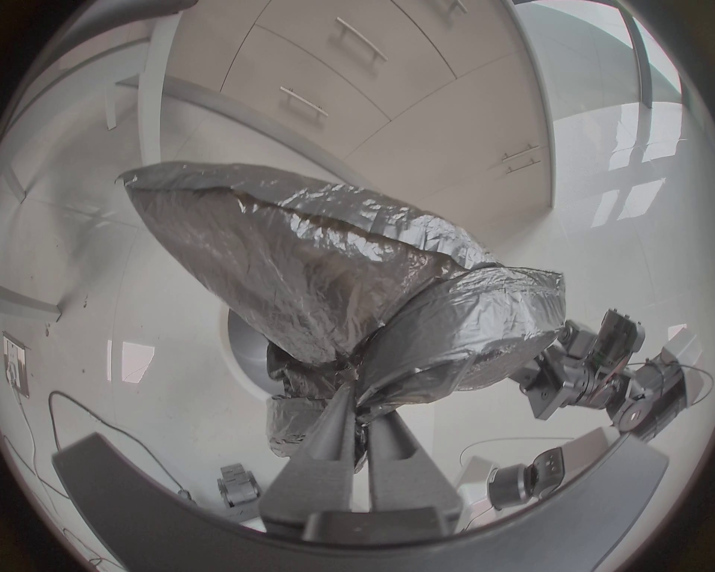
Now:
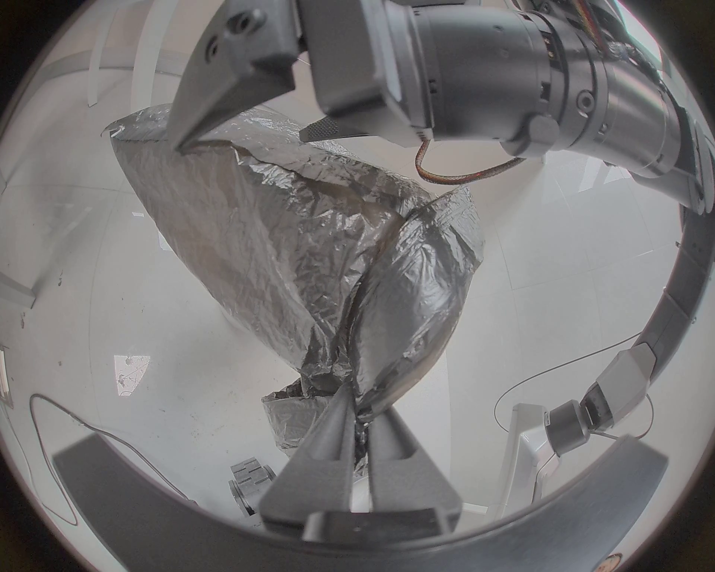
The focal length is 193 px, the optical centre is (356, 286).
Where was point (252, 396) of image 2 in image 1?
[244, 413]
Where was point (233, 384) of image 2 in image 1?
[230, 403]
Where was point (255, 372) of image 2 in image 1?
[248, 395]
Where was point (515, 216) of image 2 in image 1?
[518, 259]
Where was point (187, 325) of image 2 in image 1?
[196, 352]
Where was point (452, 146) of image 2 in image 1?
[459, 188]
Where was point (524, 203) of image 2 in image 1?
[528, 247]
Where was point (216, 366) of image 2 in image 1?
[217, 387]
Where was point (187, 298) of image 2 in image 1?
[196, 330]
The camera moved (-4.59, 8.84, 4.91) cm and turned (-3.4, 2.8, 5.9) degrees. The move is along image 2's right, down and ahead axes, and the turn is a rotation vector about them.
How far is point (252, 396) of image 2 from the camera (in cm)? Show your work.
In image 1: (244, 413)
Lens distortion: too large to triangulate
Depth by eye ≈ 31.3 cm
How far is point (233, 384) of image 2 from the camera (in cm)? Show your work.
In image 1: (230, 403)
Lens distortion: too large to triangulate
Depth by eye ≈ 29.5 cm
